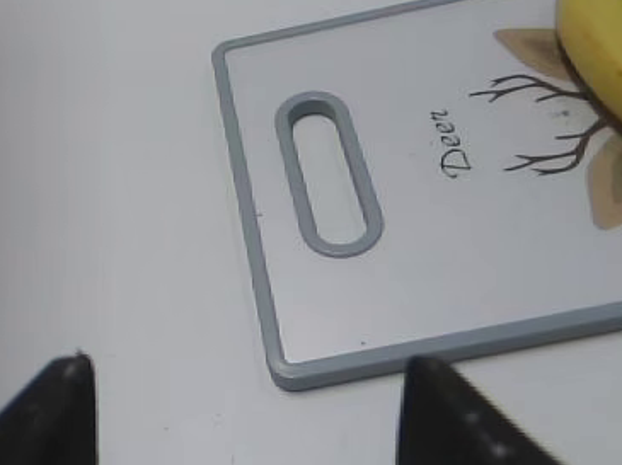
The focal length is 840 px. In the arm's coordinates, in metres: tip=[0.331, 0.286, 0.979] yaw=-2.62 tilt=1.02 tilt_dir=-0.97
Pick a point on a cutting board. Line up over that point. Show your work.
Cutting board: pixel (500, 222)
Going straight down, the gripper lands: below the image
Error right in the image ≈ 0.097 m
Error up in the image ≈ 0.175 m
Image right, in the arm's axes = (cos(yaw), sin(yaw)) = (cos(-2.62), sin(-2.62)) = (-0.867, -0.498)
Image up, in the arm's axes = (-sin(yaw), cos(yaw)) = (0.498, -0.867)
Move = error right · image right + error up · image up = 0.097 · (-0.867, -0.498) + 0.175 · (0.498, -0.867) = (0.003, -0.200) m
Goal = tip + move = (0.331, 0.286) + (0.003, -0.200) = (0.334, 0.086) m
Length of the move = √(0.003² + (-0.200)²) = 0.200 m
Lined up before the move (within 0.02 m)? 0.200 ≥ 0.02, so no
